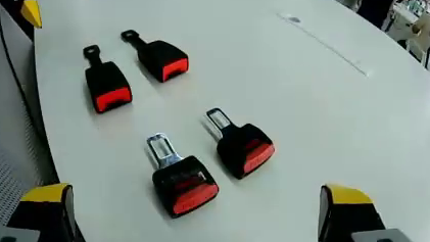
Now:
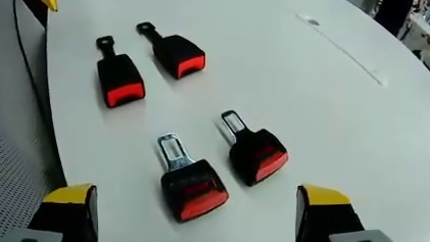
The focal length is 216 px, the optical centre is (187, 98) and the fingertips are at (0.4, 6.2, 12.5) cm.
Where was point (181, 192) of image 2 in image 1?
[173, 188]
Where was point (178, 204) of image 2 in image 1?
[170, 200]
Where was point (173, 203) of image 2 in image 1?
[165, 199]
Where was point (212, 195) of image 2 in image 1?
[203, 189]
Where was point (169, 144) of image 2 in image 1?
[158, 144]
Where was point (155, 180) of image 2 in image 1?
[147, 178]
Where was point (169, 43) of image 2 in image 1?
[152, 48]
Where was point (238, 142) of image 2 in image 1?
[224, 137]
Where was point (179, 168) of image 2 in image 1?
[169, 166]
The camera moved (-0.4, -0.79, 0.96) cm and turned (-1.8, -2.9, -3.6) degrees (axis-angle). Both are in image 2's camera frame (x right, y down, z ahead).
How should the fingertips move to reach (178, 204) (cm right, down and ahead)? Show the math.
In image 1: (170, 200)
Lens distortion: too large to triangulate
Estimated depth ≈ 17.1 cm
Right of the camera ≈ -0.8 cm
Down from the camera ≈ 9.2 cm
From the fingertips = (right, down, depth) - fingertips = (-0.8, 9.2, 17.1) - (0.4, 6.2, 12.5) = (-1.2, 3.0, 4.6) cm
Would the fingertips close on that exact spot? no
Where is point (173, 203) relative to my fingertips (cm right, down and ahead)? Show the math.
In image 1: (165, 199)
Lens distortion: noticeable, but triangulation still works here
Corrected for the turn = (165, 199) rotated by (1.8, 2.9, 3.6) degrees = (170, 189)
Parallax in y = 189 - 203 = -14 px
Pixels from centre = 189 - 98 = 91 px
Depth = (focal length · move down - pixels from centre · move ahead) / parallax = (216 · (-0.79) - 91 · 0.96) / (-14) = (-170.64 - 87.36) / (-14) = -258 / (-14) = 18.4 cm
Right of the camera ≈ -1.4 cm
Down from the camera ≈ 9.8 cm
From the fingertips = (right, down, depth) - fingertips = (-1.4, 9.8, 18.4) - (0.4, 6.2, 12.5) = (-1.8, 3.6, 5.9) cm
Would the fingertips close on that exact spot? no
